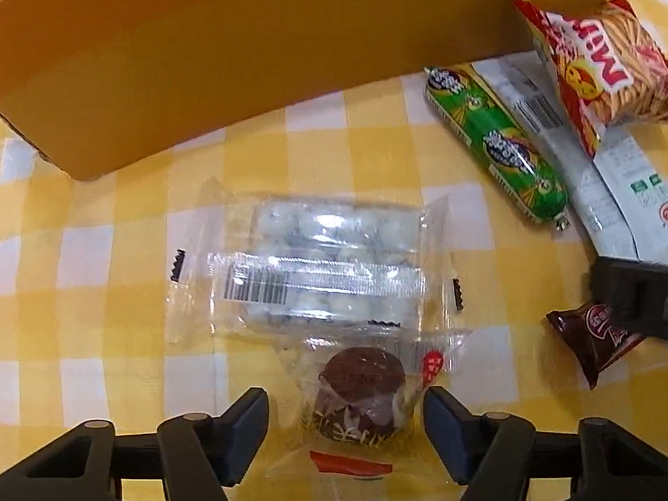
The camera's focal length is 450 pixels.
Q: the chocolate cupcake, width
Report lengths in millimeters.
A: 26
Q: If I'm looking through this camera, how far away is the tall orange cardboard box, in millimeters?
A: 120
